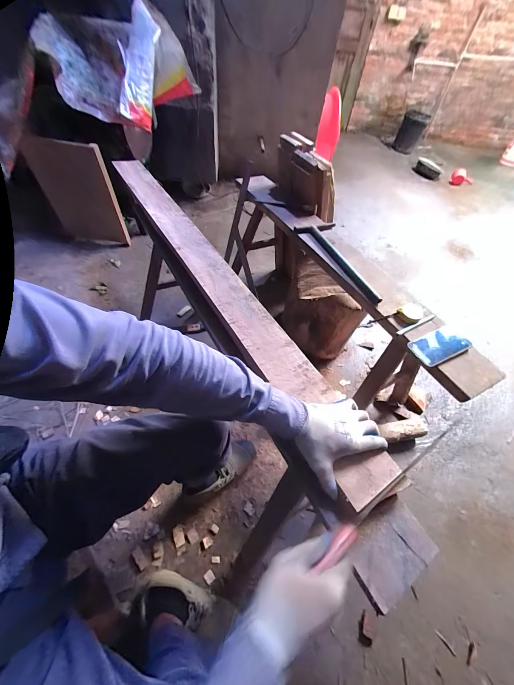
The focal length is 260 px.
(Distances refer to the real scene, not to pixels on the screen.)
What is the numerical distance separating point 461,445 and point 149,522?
1.126 meters

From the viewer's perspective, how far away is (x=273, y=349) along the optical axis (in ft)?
1.813

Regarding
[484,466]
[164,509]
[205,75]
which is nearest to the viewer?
[164,509]

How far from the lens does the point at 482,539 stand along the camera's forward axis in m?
0.820

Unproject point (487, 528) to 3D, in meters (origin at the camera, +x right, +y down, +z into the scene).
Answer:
(0.728, 0.587, 0.836)

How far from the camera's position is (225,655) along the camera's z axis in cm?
24.8

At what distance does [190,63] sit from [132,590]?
2171 millimetres

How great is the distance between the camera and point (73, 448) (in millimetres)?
425

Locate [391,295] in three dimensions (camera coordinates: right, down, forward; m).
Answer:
(0.397, -0.137, 0.781)

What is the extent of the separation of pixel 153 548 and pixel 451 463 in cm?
102.6

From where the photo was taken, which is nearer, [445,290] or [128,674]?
[128,674]

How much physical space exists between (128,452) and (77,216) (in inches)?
62.17

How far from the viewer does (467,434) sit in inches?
41.05

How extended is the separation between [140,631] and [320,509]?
457mm

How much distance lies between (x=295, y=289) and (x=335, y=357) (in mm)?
367

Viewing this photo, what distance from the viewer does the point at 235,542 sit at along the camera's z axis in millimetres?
754

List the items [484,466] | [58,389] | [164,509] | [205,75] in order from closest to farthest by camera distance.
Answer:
[58,389] → [164,509] → [484,466] → [205,75]

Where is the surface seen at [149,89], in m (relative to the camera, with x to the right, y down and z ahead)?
(-0.450, -1.060, 1.108)

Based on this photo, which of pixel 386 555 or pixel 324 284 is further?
pixel 324 284

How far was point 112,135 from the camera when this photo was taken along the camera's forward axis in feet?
4.049

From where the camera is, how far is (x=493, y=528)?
2.741 feet

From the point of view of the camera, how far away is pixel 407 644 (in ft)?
2.111

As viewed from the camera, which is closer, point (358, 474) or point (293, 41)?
point (358, 474)
